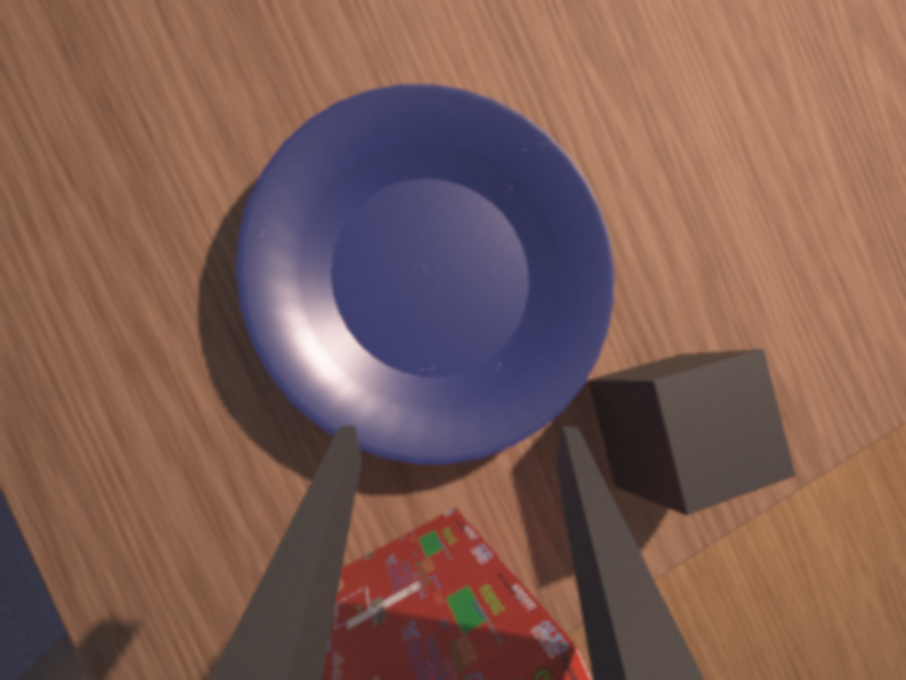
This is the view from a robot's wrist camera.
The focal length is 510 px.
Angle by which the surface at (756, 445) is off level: 0 degrees
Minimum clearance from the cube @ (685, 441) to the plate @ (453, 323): 0.9 cm
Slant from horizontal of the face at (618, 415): 90 degrees
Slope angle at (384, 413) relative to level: 29 degrees
